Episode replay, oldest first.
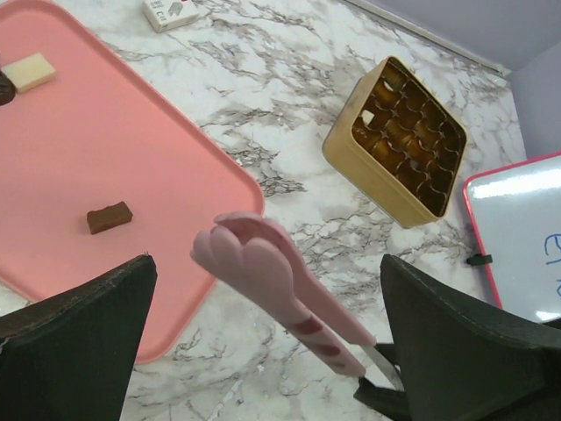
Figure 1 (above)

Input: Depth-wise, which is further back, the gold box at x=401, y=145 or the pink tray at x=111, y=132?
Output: gold box
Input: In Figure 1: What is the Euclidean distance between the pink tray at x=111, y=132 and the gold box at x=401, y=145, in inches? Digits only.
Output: 14.5
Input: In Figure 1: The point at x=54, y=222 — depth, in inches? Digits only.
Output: 12.8
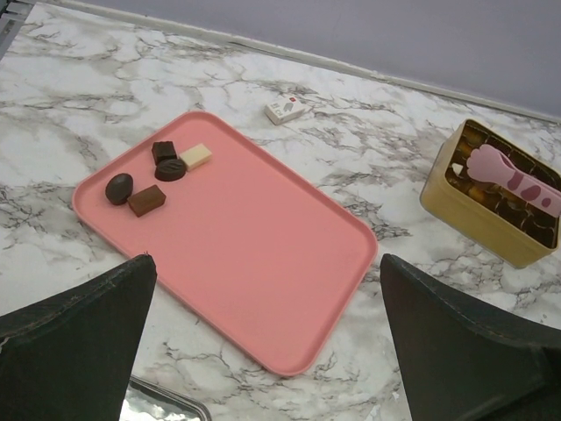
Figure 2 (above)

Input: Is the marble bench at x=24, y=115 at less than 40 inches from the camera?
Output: yes
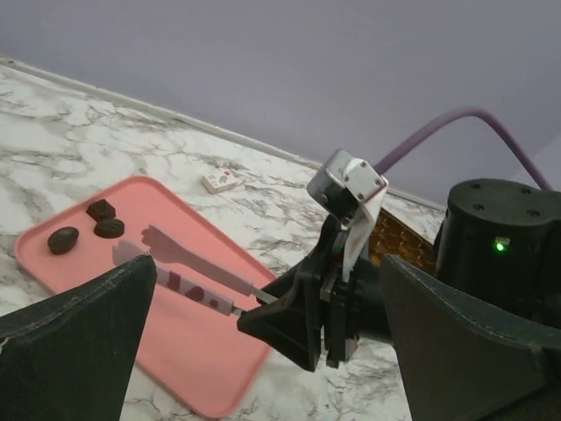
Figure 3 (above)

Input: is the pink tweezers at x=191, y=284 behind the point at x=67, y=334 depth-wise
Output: yes
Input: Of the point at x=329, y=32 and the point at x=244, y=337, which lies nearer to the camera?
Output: point at x=244, y=337
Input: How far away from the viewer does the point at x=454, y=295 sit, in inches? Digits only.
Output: 3.9
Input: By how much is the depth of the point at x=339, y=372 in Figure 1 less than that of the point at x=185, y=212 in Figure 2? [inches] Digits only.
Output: 8.6
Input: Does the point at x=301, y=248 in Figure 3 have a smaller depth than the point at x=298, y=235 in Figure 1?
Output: no
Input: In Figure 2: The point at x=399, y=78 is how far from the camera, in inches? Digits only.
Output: 28.4
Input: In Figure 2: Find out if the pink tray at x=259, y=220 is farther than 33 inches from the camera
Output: no
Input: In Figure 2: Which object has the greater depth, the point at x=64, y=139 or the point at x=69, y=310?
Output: point at x=64, y=139
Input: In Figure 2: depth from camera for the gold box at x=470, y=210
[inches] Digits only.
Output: 20.1
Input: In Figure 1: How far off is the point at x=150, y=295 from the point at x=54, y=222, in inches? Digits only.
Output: 9.2
